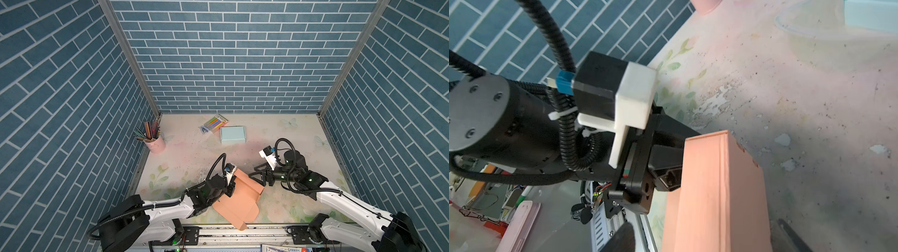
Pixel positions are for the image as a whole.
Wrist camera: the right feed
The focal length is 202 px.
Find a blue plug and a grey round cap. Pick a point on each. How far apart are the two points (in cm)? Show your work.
Blue plug: pixel (563, 82), depth ≈ 13.1 cm
Grey round cap: pixel (470, 108), depth ≈ 14.3 cm
Difference across the image ≈ 7.4 cm
Depth difference = 14.3 - 13.1 = 1.2 cm
Total distance = √(difference across the image² + depth difference²) = √(7.4² + 1.2²) = 7.5 cm
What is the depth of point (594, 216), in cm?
43.3
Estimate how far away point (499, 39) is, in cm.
50.1
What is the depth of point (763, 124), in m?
0.32
